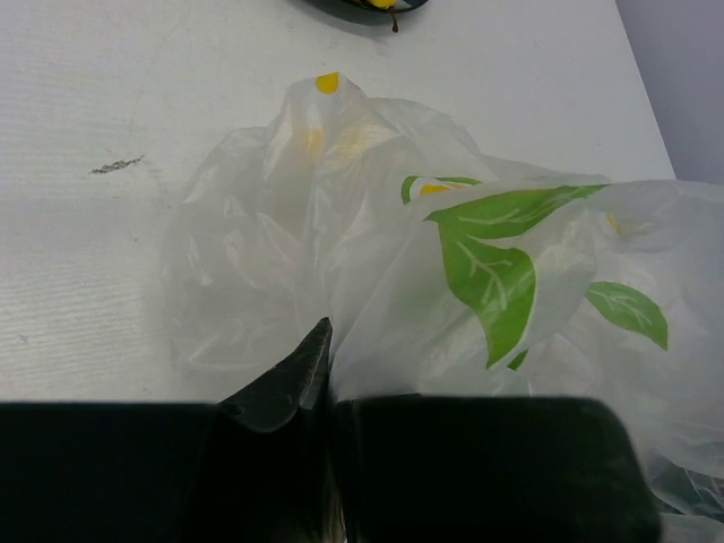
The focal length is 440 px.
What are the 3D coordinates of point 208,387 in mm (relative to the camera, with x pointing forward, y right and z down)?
(242, -82, 60)

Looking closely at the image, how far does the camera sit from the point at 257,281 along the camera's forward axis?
0.863ft

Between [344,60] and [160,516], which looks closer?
[160,516]

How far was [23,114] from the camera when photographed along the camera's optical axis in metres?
0.229

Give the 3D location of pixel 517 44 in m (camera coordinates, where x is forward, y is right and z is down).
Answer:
(0.484, 0.176, -0.259)

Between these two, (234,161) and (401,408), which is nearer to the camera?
(401,408)

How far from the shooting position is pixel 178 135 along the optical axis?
26.9 centimetres

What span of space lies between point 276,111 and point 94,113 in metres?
0.113

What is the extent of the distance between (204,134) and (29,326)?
0.146m

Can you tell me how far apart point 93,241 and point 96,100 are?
85 mm

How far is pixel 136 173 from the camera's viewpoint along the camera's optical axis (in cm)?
25.1

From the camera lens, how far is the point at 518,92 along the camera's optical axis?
1.512 feet

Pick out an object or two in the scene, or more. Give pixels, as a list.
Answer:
- plastic bag (373, 249)

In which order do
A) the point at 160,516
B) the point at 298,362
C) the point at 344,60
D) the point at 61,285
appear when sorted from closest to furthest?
1. the point at 160,516
2. the point at 298,362
3. the point at 61,285
4. the point at 344,60

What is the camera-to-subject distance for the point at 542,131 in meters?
0.466

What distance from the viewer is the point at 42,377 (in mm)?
206

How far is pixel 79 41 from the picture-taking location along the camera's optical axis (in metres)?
0.254

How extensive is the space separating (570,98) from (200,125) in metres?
0.435
